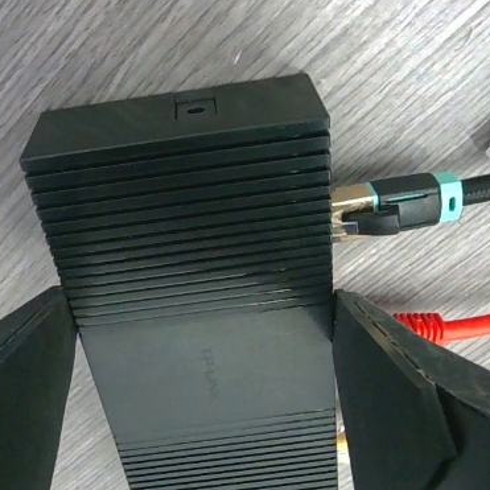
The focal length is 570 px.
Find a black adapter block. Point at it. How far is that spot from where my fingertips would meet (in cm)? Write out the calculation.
Where the fingertips would meet: pixel (199, 298), depth ≈ 14.9 cm
Black adapter block: pixel (177, 180), depth ≈ 12.3 cm
Forward = object depth − fingertip depth = 12.3 − 14.9 = -2.6 cm
Right of the fingertips ≈ -0.4 cm
Down from the fingertips ≈ -2.9 cm
Total distance = √(forward² + right² + down²) = √((-2.6)² + (-0.4)² + (-2.9)²) = 3.9 cm
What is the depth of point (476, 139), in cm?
14.9
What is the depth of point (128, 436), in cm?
16.4
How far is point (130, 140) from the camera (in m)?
0.12
